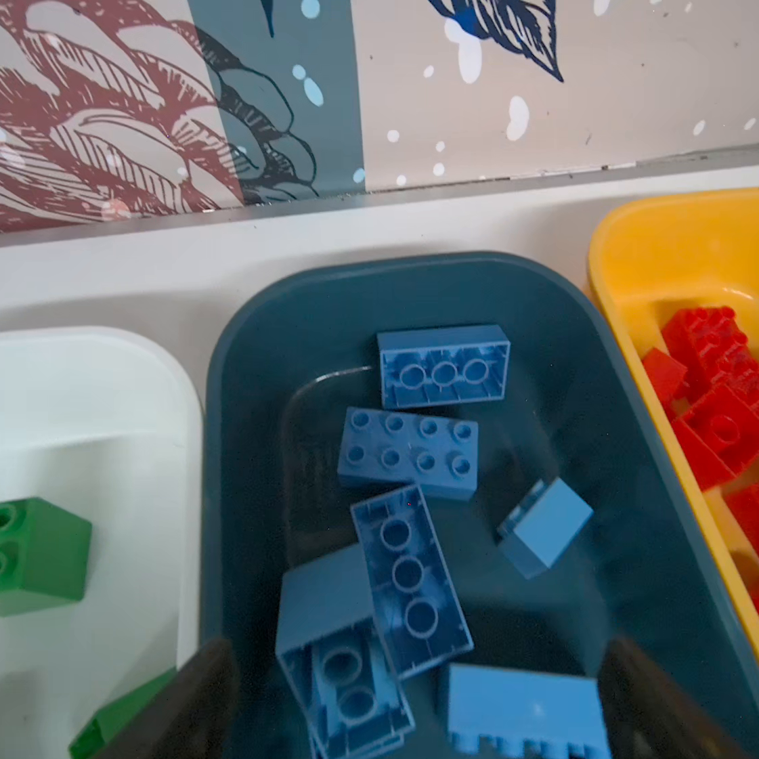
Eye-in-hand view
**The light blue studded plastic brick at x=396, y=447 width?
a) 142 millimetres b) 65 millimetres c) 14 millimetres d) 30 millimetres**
d)

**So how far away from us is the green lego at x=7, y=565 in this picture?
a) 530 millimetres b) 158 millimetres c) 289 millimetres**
b)

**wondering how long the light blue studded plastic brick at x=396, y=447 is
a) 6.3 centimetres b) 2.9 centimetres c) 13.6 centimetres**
a)

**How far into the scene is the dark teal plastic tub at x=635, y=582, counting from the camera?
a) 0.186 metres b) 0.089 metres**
a)

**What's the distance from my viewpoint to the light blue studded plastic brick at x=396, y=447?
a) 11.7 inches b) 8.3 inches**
b)

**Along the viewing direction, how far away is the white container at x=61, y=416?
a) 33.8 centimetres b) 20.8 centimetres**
b)

